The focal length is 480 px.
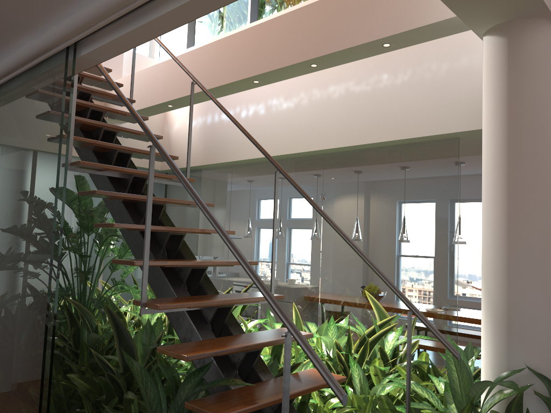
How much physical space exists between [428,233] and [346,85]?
4.56 feet

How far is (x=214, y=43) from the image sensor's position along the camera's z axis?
394 centimetres

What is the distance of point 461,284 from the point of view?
7944 mm

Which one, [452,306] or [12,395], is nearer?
[12,395]

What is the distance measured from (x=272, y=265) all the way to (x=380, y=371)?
913 millimetres

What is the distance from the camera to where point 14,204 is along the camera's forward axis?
2410mm

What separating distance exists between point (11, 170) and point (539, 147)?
262 centimetres

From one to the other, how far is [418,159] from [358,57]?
0.94 meters

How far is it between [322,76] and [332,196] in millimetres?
1046

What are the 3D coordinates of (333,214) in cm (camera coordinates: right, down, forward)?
(50, 7, 411)

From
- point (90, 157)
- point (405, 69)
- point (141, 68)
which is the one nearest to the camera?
point (90, 157)

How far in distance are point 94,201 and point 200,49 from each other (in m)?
2.12

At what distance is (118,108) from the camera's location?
16.2 feet

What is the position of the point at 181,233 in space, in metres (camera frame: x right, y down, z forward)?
(-0.50, 0.14, 2.53)

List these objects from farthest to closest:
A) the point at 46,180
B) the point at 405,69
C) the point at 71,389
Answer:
the point at 405,69 > the point at 71,389 > the point at 46,180

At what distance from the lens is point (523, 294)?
7.15 ft

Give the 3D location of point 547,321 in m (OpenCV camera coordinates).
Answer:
(1.24, 0.53, 2.17)

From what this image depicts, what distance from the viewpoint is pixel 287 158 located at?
14.8ft

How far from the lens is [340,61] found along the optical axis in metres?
3.24

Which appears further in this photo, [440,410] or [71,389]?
[71,389]

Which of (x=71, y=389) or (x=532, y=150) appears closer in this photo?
(x=532, y=150)

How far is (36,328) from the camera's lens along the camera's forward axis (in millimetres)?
2105

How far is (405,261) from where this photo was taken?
11.9ft
